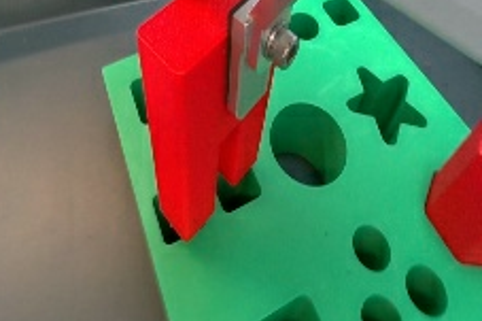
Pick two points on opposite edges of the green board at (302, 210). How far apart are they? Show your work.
Real size ≈ 18.5 cm
Opposite edges: (151, 251), (432, 175)
Apparent size = √((432 − 151)² + (251 − 175)²) = 291 px
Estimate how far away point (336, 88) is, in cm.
25.0
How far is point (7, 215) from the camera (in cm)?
25.5
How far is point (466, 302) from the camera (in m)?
0.181
